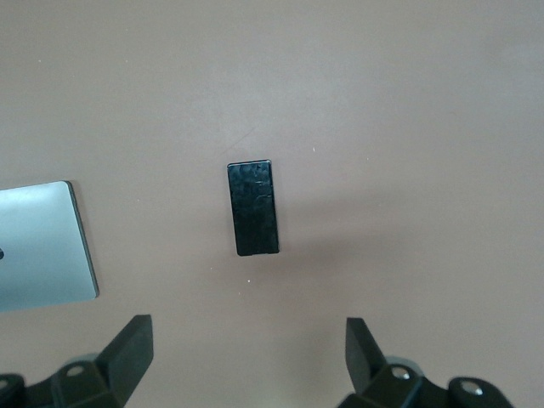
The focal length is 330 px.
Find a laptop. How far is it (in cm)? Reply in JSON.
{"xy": [46, 267], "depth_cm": 56.6}
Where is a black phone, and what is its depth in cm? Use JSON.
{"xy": [250, 178], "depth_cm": 54.3}
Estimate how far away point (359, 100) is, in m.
0.524
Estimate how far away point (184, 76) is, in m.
0.522
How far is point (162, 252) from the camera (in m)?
0.568
